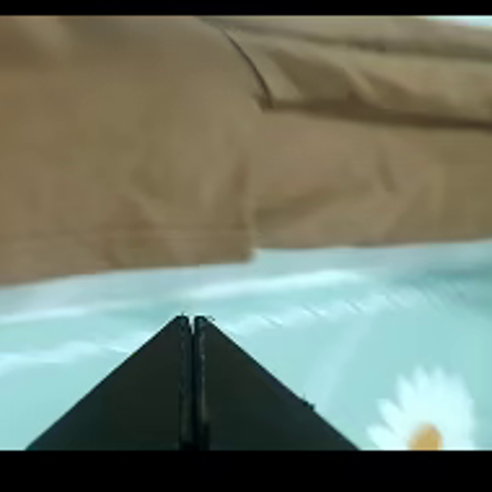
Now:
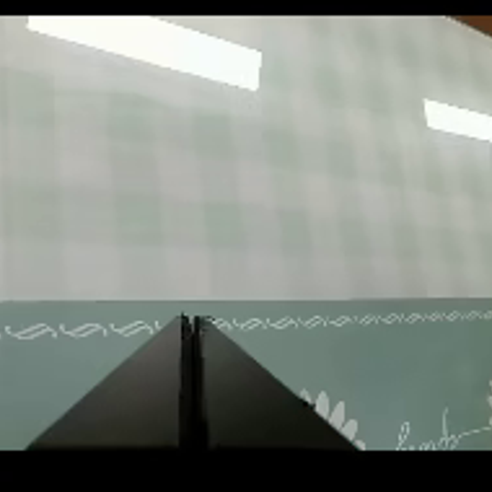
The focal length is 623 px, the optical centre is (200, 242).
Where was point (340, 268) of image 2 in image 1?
[474, 229]
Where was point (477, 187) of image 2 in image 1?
out of view
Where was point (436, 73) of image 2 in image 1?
out of view
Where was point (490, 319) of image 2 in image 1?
out of view
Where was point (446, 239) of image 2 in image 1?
out of view
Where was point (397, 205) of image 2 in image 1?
out of view
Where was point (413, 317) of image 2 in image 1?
out of view
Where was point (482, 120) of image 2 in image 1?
out of view
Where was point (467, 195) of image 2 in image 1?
out of view
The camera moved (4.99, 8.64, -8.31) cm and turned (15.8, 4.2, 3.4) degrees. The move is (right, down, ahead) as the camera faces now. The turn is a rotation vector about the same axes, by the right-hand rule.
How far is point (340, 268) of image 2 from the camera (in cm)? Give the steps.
In image 1: (474, 229)
Lens distortion: small
Without the rotation = (474, 229) rotated by (-15.8, -4.2, -3.4) degrees = (432, 387)
Parallax in y = 387 - 268 = 119 px
Pixels from centre = 387 - 242 = 145 px
Depth = (focal length · move down - pixels from centre · move ahead) / parallax = (623 · 8.64 - 145 · (-8.31)) / 119 = (5382.72 - (-1204.95)) / 119 = 6587.67 / 119 = 55.4 cm
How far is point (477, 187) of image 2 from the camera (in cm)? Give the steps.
In image 1: out of view, so can't triangulate
Estimated depth ≈ 73.3 cm
